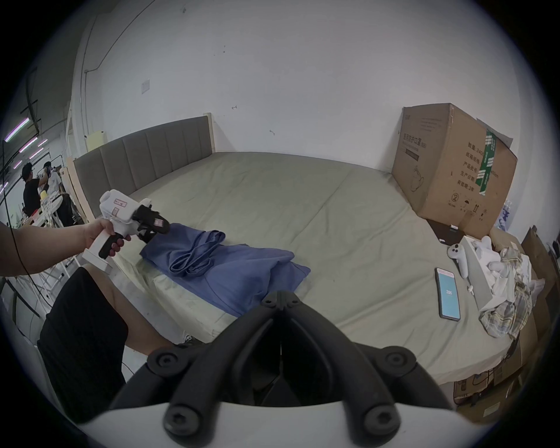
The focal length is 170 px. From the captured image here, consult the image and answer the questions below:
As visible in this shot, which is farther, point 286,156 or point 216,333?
point 286,156

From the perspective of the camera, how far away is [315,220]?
0.505 meters

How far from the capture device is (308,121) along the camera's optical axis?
102.3 centimetres

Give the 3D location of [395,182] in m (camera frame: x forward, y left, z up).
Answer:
(0.849, -0.720, 0.263)

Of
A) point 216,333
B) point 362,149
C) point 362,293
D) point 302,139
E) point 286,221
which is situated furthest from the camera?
point 302,139

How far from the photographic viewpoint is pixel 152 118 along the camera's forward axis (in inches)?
53.44

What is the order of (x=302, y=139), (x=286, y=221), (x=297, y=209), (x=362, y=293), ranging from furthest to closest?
(x=302, y=139) > (x=297, y=209) > (x=286, y=221) > (x=362, y=293)

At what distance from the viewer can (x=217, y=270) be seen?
0.303 metres

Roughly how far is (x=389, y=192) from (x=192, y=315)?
0.920 meters

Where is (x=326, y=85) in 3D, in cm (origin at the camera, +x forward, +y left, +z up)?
(82.3, -31.3, 93.3)

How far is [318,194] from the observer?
0.647 meters

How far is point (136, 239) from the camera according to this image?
41.7cm

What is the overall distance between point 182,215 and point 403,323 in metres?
0.706

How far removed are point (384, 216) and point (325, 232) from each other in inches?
10.84

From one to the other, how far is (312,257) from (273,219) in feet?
0.606

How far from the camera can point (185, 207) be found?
22.47 inches

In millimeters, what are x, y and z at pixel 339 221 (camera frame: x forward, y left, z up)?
(501, -190, 8)

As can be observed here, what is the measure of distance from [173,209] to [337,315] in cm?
64.5

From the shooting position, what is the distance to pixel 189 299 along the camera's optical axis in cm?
28.7

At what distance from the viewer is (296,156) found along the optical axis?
1137 mm

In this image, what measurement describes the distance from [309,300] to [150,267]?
0.404m

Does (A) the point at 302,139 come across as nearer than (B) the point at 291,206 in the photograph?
No
